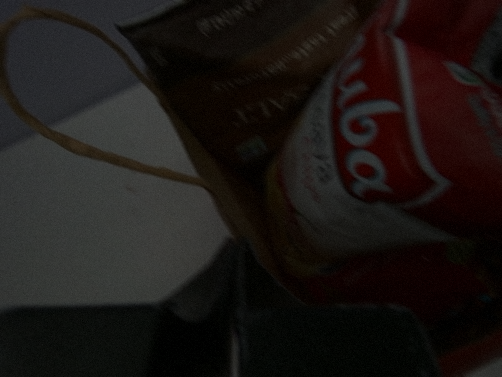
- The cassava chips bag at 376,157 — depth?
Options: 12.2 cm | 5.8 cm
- 12.2 cm
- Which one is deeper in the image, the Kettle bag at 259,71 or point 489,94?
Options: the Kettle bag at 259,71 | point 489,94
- the Kettle bag at 259,71
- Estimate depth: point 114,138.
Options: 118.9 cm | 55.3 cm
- 55.3 cm
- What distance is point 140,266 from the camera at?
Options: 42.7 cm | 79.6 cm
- 42.7 cm
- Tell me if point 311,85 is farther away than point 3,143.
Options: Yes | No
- No
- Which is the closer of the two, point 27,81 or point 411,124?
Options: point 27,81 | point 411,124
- point 411,124
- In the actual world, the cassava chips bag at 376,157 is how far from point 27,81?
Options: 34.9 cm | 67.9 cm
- 67.9 cm
